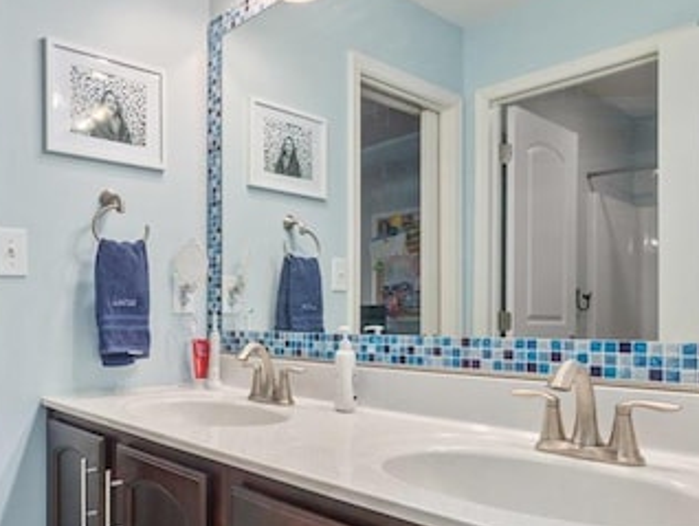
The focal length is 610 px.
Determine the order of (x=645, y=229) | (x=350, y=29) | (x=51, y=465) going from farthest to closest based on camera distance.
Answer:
1. (x=350, y=29)
2. (x=51, y=465)
3. (x=645, y=229)

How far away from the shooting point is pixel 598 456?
1.07 metres

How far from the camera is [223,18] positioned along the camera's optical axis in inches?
79.7

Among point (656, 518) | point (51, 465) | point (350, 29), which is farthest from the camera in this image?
point (350, 29)

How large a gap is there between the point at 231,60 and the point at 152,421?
122 cm

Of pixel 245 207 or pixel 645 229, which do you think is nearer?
pixel 645 229

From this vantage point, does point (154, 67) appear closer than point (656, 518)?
No

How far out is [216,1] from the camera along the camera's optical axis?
2.07 meters

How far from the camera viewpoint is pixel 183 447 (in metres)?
1.08

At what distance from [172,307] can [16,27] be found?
89 centimetres

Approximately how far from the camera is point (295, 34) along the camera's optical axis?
1.87 meters

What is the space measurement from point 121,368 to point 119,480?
0.55 m

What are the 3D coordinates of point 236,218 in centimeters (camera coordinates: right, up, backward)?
(-37, 13, -193)

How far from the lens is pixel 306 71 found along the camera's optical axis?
1845 millimetres

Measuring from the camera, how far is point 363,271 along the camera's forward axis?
1.66 meters

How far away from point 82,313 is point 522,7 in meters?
1.28

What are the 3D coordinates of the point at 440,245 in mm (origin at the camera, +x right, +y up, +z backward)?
(192, 33, -1509)

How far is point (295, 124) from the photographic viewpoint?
1860mm

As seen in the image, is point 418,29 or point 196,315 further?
point 196,315

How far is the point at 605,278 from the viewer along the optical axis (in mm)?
1265

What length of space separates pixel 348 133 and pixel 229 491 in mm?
1061

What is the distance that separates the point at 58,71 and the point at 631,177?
1.38 metres

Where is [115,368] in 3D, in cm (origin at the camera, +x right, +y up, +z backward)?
(-69, -31, -170)
